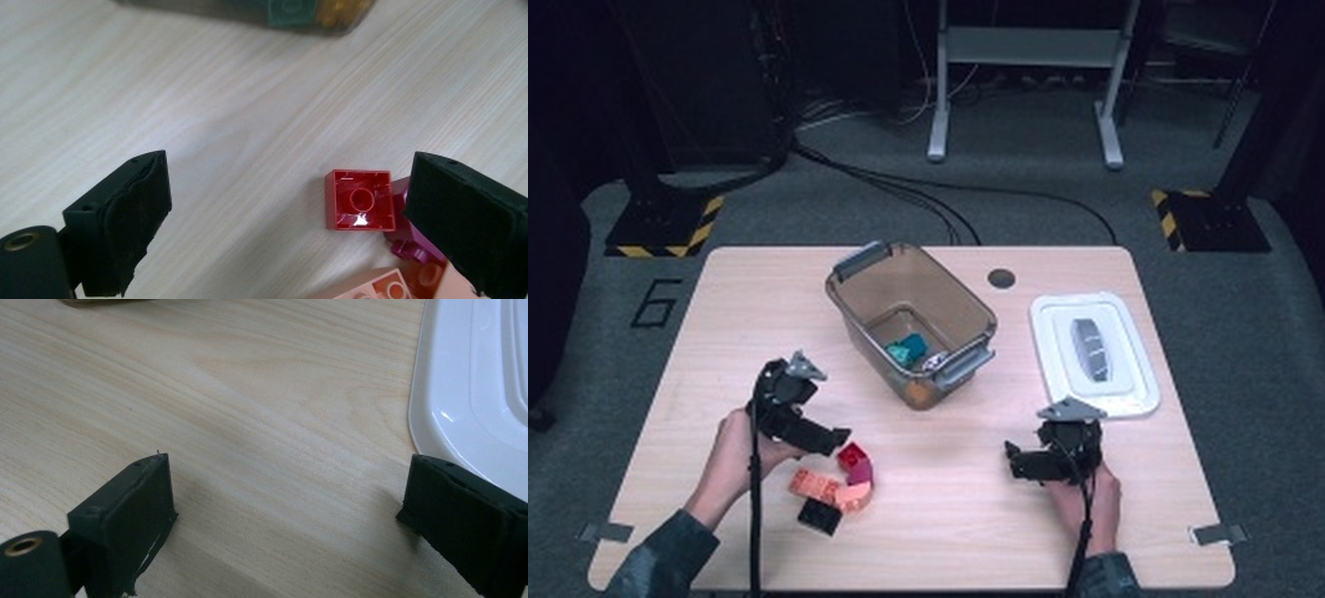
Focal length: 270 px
Input: Give the depth of the red brick at pixel column 362, row 201 relative to the camera. Use metres. Answer in JSON.
Output: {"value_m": 0.144}
Input: Which lies at a shorter distance from the camera: the spot at column 340, row 23 or the spot at column 346, row 182? Answer in JSON.
Output: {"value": "spot at column 346, row 182"}
Input: Q: distance between the spot at column 321, row 90 and the spot at column 346, row 182 (metres)? Answer in JSON.
Output: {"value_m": 0.069}
Input: Pick the nearer of the spot at column 321, row 90 and the spot at column 182, row 274. Answer in JSON.
Output: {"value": "spot at column 182, row 274"}
Input: What depth does the camera see the spot at column 382, row 163 at (metres)? Answer in JSON.
Output: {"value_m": 0.171}
Input: Give me the depth of the spot at column 7, row 162. Use metres. Answer in JSON.
Output: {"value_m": 0.166}
Input: I want to know how far the spot at column 390, row 183 is from the camera. Use metres. Answer in JSON.
Output: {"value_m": 0.144}
Input: What's the spatial distance between the spot at column 382, row 163 and the red brick at pixel column 362, row 201 (metres)? Answer in JSON.
Output: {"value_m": 0.039}
